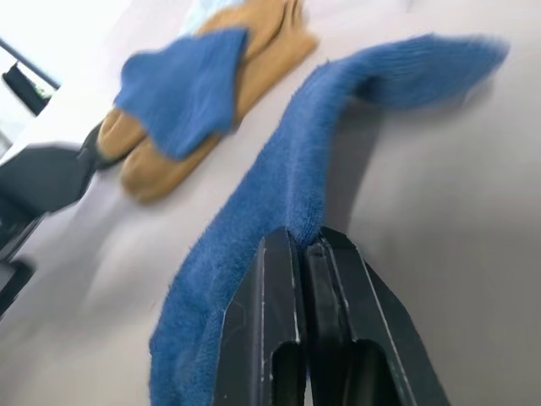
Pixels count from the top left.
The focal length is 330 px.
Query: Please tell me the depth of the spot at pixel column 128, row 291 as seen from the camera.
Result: approx. 15.8 centimetres
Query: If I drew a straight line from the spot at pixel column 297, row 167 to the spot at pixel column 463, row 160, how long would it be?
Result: approx. 5.0 centimetres
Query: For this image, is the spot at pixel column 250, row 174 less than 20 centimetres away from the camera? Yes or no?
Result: yes
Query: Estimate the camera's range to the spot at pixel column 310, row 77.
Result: approx. 11.5 centimetres
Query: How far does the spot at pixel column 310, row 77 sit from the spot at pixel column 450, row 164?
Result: approx. 5.3 centimetres
